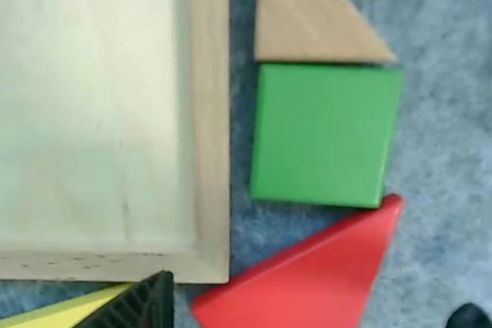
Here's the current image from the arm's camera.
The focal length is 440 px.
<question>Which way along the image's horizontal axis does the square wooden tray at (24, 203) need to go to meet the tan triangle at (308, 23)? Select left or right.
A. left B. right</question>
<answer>B.</answer>
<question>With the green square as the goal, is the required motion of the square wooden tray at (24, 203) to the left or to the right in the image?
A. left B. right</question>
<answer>B.</answer>
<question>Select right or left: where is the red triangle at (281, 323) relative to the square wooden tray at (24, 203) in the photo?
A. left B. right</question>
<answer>B.</answer>
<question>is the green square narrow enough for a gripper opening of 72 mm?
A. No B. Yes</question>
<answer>B.</answer>
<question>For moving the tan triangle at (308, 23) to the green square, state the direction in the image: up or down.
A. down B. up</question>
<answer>A.</answer>
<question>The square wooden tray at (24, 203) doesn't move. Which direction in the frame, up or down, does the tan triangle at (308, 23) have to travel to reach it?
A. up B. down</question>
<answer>B.</answer>
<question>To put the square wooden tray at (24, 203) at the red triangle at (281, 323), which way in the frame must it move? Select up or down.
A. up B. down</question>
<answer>B.</answer>
